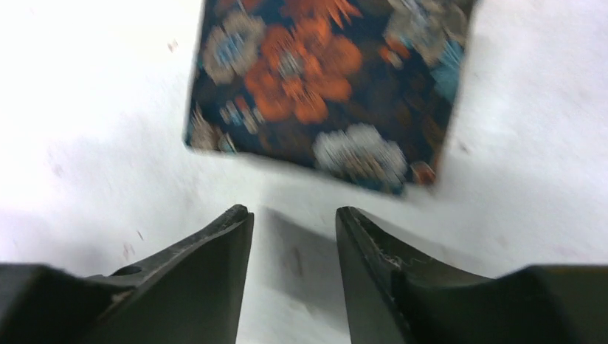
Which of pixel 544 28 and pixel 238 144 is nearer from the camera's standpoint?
pixel 238 144

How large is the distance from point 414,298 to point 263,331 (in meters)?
0.136

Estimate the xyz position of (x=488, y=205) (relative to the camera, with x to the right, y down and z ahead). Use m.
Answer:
(0.076, 0.014, 0.132)

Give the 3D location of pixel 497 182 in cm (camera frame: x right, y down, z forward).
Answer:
(7.9, 0.4, 13.1)

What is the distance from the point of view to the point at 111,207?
205 millimetres

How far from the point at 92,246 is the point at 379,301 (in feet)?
0.691

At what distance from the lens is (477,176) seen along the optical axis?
0.437 feet

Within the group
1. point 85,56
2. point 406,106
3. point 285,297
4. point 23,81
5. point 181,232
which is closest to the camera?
point 406,106

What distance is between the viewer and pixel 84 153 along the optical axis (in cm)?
21.3

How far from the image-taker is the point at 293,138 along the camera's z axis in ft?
0.307

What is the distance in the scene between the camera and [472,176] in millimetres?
134

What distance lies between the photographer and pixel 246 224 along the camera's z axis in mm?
137

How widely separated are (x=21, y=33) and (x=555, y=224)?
35.1 cm

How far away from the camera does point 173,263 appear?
7.7 cm

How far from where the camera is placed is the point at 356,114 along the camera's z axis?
0.303 feet

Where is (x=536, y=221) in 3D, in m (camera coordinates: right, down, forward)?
(0.092, 0.020, 0.126)

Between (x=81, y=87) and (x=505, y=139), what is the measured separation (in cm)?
25.1

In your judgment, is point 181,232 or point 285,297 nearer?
point 285,297

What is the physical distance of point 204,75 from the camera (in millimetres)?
107

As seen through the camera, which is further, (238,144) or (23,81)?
(23,81)

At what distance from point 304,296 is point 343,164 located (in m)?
0.092

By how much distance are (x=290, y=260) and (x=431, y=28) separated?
119mm

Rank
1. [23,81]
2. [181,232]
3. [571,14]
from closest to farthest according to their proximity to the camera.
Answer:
[571,14] < [181,232] < [23,81]
